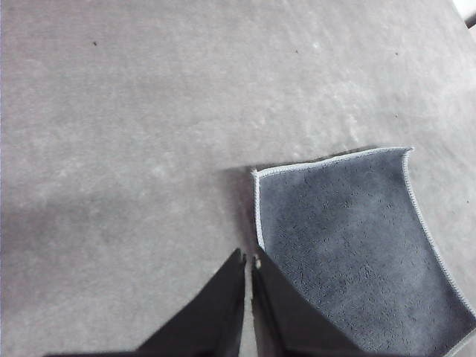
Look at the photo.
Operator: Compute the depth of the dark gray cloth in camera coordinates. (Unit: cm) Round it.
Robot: approximately 34 cm
